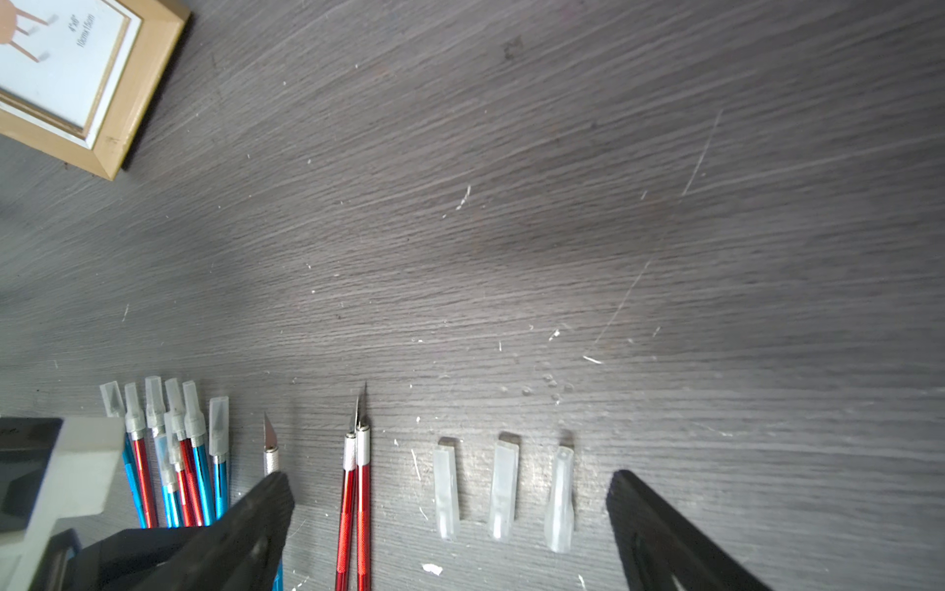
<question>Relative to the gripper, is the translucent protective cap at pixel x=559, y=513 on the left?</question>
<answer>No</answer>
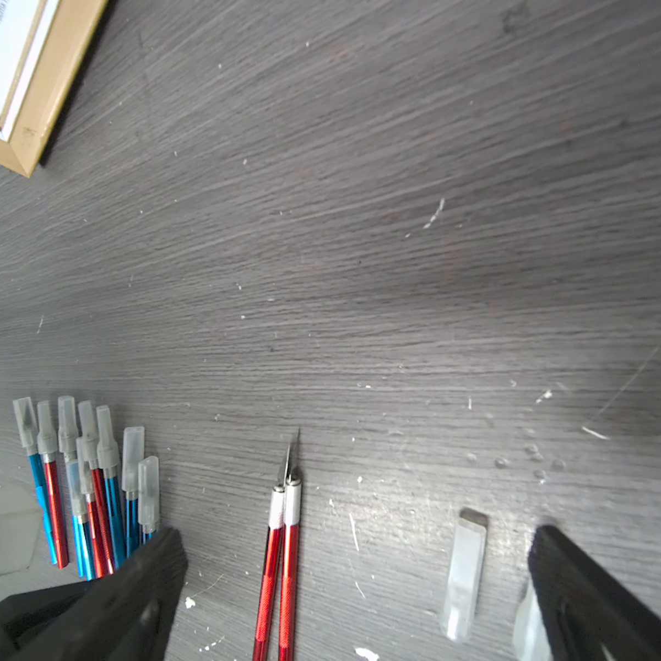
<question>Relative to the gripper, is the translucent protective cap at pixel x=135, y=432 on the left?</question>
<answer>Yes</answer>
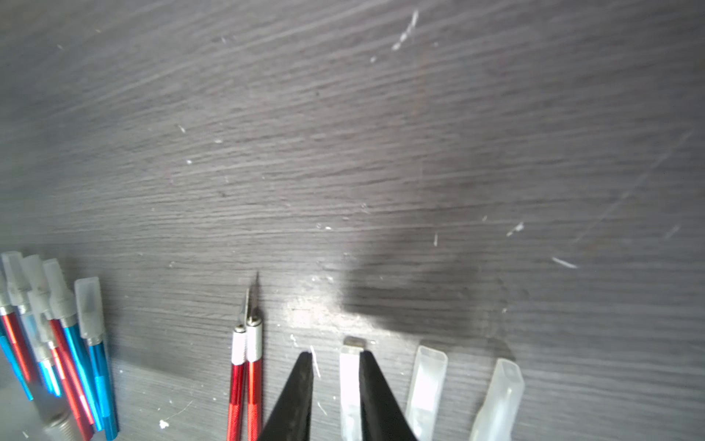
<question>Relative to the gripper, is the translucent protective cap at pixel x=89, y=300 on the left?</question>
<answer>Yes</answer>
